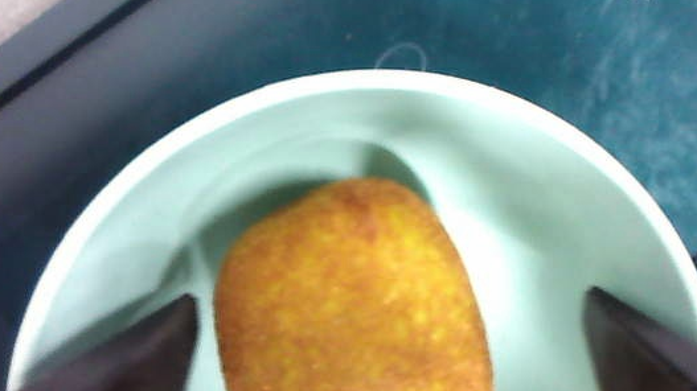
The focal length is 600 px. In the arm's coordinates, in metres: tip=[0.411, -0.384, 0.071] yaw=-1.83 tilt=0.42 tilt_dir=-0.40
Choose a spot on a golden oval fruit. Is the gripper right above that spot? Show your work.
Golden oval fruit: at (355, 330)
Going straight down, the gripper lands at: (398, 307)
Offset right in the image ≈ -0.009 m
Offset up in the image ≈ -0.002 m
Image right, in the arm's axes = (cos(yaw), sin(yaw)) = (cos(-1.83), sin(-1.83)) = (-0.256, -0.967)
Image up, in the arm's axes = (-sin(yaw), cos(yaw)) = (0.967, -0.256)
Move = offset right · image right + offset up · image up = -0.009 · (-0.256, -0.967) + (-0.002) · (0.967, -0.256) = (0.000, 0.009) m
Goal = tip + move = (0.411, -0.384) + (0.000, 0.009) = (0.411, -0.375) m
Length of the move = √(0.000² + 0.009²) = 0.009 m
Lined up (within 0.02 m)? 0.009 < 0.02, so yes
